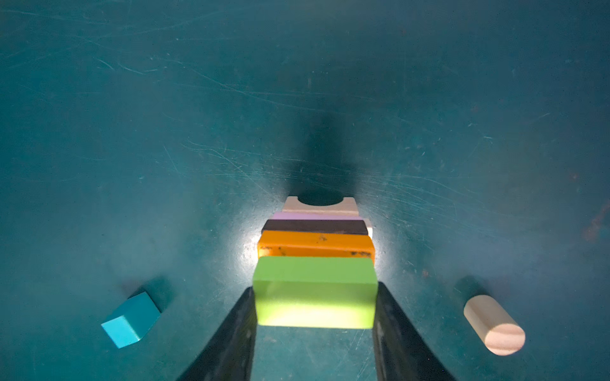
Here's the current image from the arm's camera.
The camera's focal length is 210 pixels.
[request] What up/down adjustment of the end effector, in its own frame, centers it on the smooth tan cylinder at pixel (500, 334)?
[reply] 3.9 in down.
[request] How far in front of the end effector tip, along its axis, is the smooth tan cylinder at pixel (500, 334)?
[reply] 1.4 in.
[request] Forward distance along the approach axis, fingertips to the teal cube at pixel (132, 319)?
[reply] 2.7 in.
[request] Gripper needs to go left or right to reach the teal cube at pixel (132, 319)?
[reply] Left.
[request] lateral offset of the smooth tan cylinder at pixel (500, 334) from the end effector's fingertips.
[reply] 6.2 in right.
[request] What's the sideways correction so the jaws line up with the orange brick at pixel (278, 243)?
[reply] 0.5 in left.
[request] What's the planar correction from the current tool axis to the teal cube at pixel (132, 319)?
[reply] 6.7 in left, 5.0 in down.
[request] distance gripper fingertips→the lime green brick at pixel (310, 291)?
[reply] 0.3 in.
